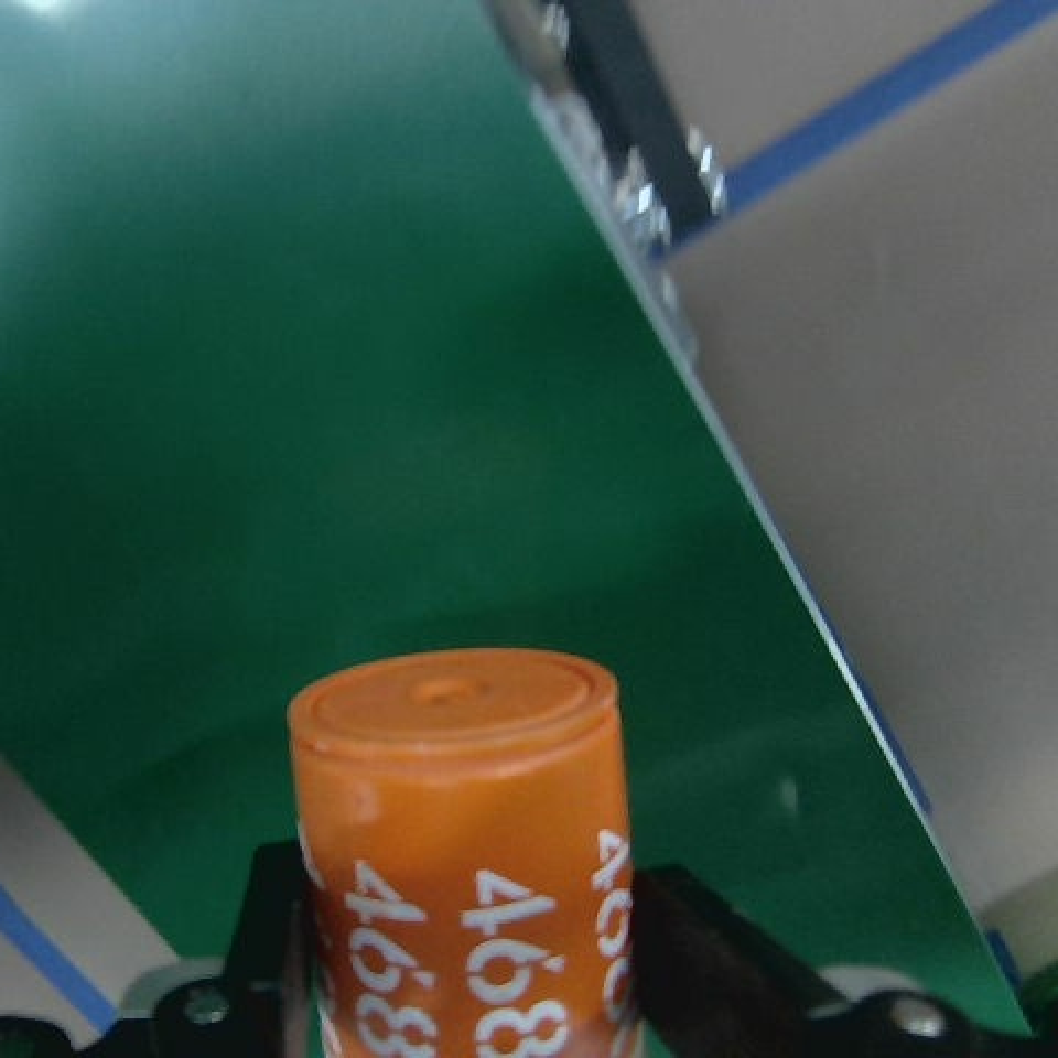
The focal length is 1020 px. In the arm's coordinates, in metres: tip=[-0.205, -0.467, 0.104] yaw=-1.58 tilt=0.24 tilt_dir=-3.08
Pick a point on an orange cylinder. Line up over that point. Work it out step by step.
Orange cylinder: pixel (459, 772)
Spot straight below the gripper: (454, 750)
Gap right in the image ≈ -0.004 m
Gap up in the image ≈ 0.041 m (measured parallel to the ground, though from here the point appears below the landing spot)
Image right, in the arm's axes = (cos(yaw), sin(yaw)) = (cos(-1.58), sin(-1.58)) = (-0.009, -1.000)
Image up, in the arm's axes = (-sin(yaw), cos(yaw)) = (1.000, -0.009)
Move = gap right × image right + gap up × image up = -0.004 × (-0.009, -1.000) + 0.041 × (1.000, -0.009) = (0.041, 0.004) m
Goal = tip + move = (-0.205, -0.467) + (0.041, 0.004) = (-0.164, -0.463) m
Distance to move = √(0.041² + 0.004²) = 0.041 m
Lined up before the move (within 0.02 m)? 0.041 ≥ 0.02, so no
